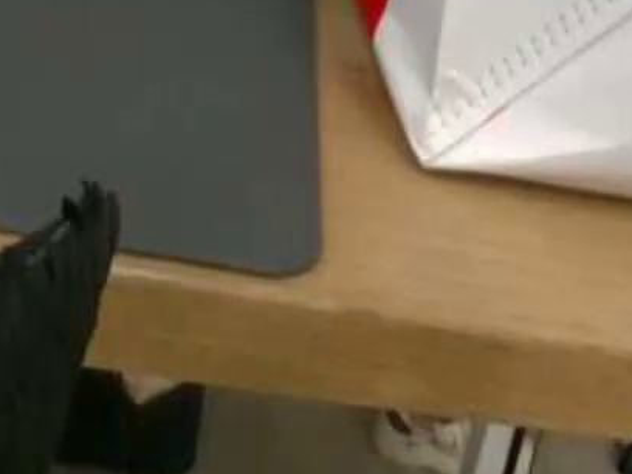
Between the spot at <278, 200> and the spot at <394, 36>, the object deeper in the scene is the spot at <394, 36>.
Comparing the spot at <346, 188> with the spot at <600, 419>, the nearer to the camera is the spot at <600, 419>.
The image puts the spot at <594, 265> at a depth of 21.3 cm.
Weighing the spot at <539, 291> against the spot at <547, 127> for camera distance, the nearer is the spot at <539, 291>.
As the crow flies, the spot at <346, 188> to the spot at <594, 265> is 7.4 cm.
